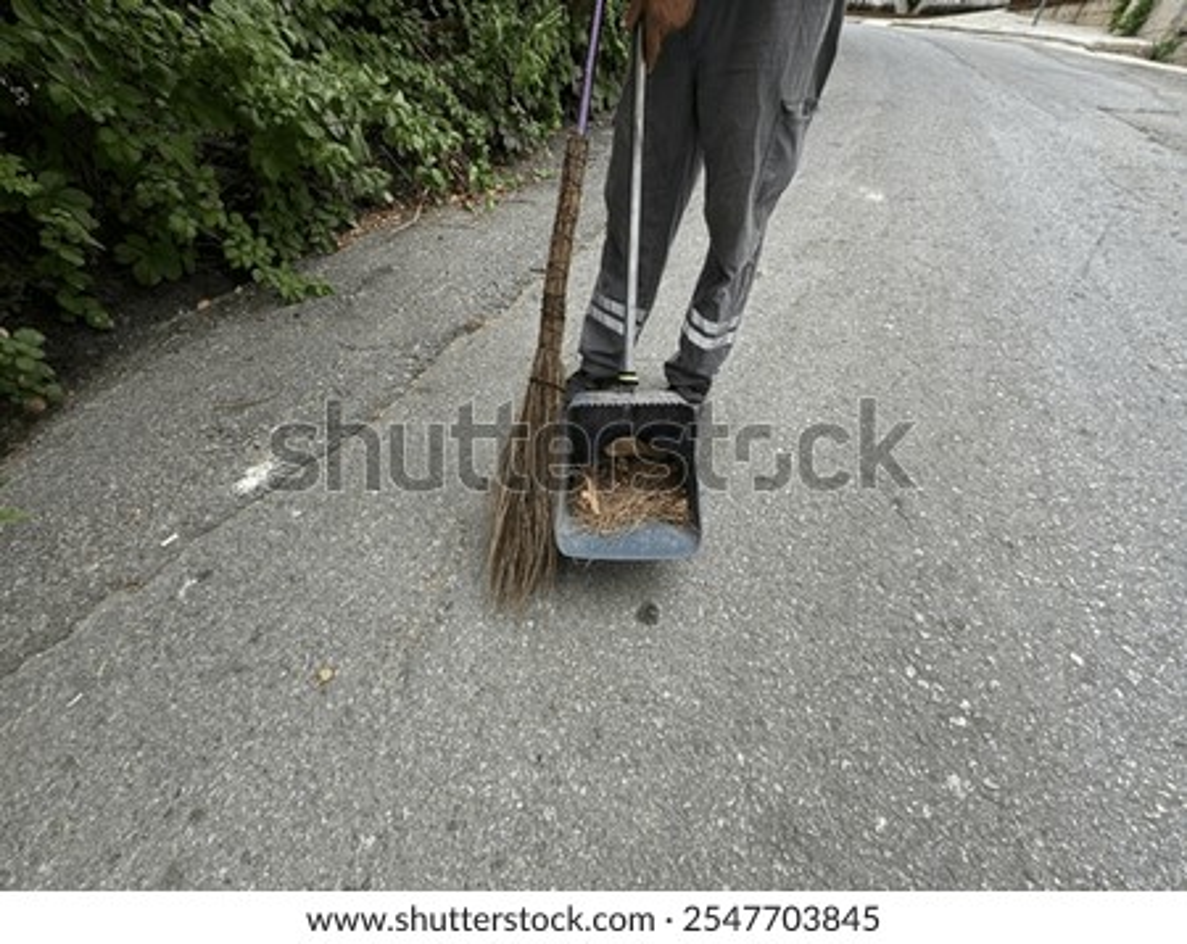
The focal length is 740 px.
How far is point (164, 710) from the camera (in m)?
1.019
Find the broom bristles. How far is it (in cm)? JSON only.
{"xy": [534, 425], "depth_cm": 128.4}
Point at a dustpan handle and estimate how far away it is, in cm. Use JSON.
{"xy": [634, 209], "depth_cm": 132.8}
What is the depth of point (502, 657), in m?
1.108
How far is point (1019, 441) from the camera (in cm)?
156.7
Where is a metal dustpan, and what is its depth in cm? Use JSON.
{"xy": [634, 428], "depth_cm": 125.4}
